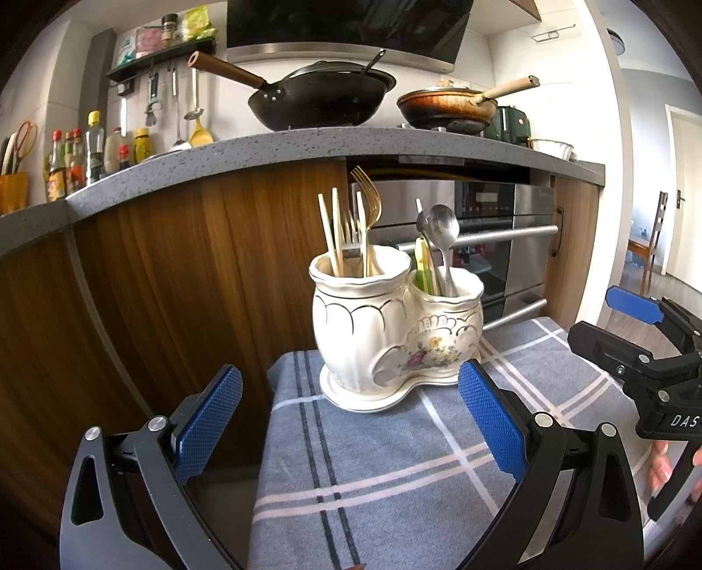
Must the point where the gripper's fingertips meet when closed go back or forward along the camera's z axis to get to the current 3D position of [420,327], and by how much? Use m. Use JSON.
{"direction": "forward", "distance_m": 0.099}

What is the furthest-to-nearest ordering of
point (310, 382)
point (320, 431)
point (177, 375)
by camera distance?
point (177, 375)
point (310, 382)
point (320, 431)

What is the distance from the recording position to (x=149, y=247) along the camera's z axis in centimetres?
31.2

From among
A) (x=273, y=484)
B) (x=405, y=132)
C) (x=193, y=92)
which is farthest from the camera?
(x=193, y=92)

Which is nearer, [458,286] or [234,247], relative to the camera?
[458,286]

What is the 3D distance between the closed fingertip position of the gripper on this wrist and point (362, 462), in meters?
0.14

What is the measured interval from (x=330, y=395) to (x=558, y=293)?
2.894ft

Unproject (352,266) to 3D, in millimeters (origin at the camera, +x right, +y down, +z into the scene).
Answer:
(1, -22, 257)

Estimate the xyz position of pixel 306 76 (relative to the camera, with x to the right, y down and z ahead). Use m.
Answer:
(-0.090, -0.430, 0.414)

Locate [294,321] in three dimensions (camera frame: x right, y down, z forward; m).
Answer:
(-0.095, 0.052, 0.439)

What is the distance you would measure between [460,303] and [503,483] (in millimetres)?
171

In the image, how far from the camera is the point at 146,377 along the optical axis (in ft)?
1.23

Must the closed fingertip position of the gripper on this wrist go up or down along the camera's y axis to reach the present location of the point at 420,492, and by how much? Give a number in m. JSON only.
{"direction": "down", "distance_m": 0.132}

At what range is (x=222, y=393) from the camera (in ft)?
0.30

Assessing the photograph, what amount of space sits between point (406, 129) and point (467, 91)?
40.8 cm

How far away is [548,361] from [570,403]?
7.7 cm

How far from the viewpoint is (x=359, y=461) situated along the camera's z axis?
0.21m

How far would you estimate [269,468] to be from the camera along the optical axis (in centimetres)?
20.0

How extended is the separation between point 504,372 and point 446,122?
0.67 metres

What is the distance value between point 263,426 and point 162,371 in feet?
0.81

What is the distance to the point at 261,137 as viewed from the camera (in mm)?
292

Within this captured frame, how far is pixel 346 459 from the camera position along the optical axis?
0.21 meters

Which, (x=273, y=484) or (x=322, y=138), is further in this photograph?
(x=322, y=138)

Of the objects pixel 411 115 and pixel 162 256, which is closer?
pixel 162 256

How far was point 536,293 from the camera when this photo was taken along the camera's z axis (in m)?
0.67

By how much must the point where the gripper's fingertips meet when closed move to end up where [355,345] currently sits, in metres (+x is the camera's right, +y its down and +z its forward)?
(0.004, 0.009, 0.078)

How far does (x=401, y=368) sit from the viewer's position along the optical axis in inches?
9.22
